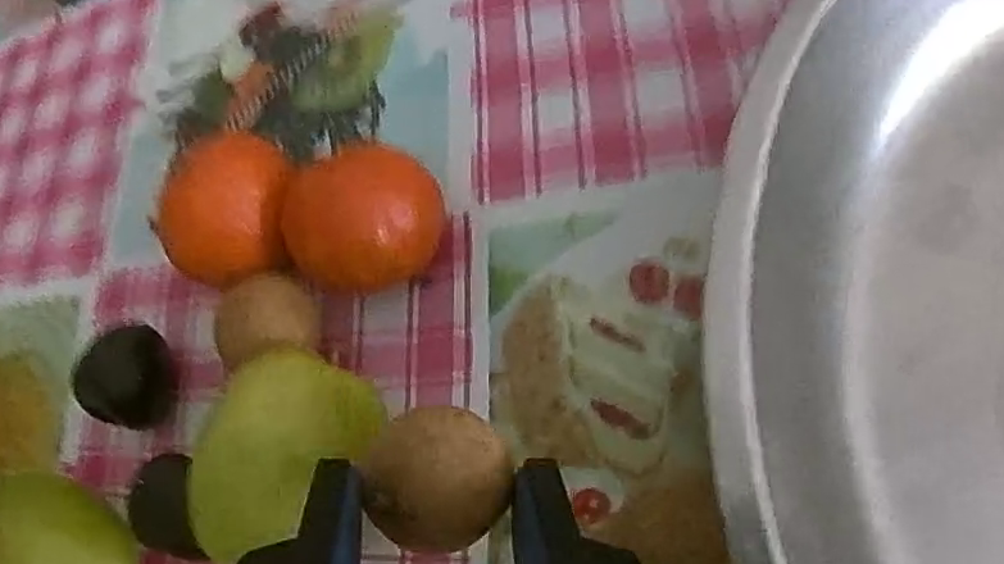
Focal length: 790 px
If the brown kiwi located at 441,473 stays put and the green apple located at 285,415 is nudged sideways toward it, is the green apple located at 285,415 nudged left or right? Right.
Would a person facing the camera see the brown kiwi located at 441,473 to the right of the green apple located at 285,415? No.
